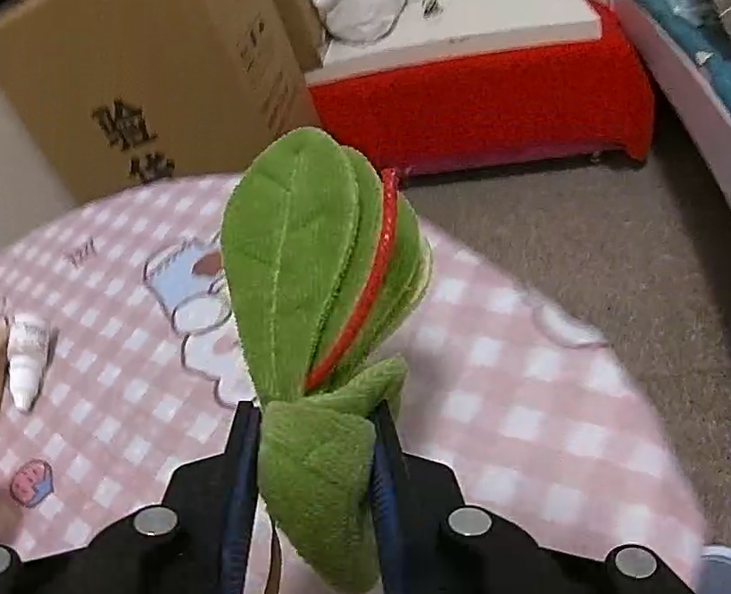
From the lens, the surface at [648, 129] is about 115.1 cm away.
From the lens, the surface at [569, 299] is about 107.4 cm away.
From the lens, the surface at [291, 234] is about 11.9 cm away.
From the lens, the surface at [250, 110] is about 85.3 cm away.
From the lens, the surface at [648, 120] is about 113.2 cm away.
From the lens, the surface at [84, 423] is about 24.2 cm away.
